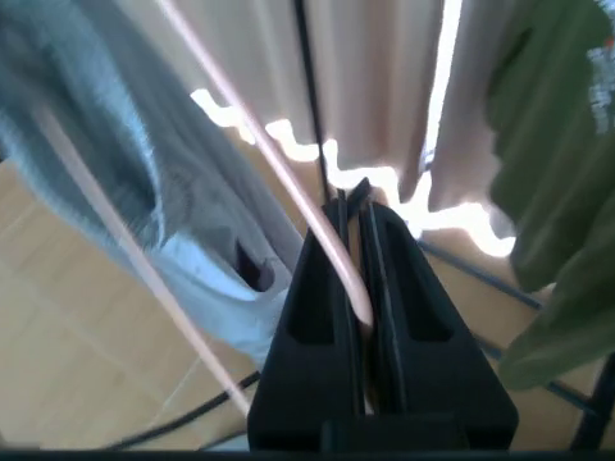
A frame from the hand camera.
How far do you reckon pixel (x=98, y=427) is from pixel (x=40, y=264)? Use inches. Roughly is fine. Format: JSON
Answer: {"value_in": 20}
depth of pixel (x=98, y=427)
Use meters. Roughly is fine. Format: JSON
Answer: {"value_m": 0.99}
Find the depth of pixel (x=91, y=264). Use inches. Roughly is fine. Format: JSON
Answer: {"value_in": 46}
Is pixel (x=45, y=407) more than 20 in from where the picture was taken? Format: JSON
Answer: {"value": true}
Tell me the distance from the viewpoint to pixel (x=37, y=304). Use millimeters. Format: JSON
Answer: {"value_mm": 1161}
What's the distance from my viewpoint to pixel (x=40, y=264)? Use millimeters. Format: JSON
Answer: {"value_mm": 1214}
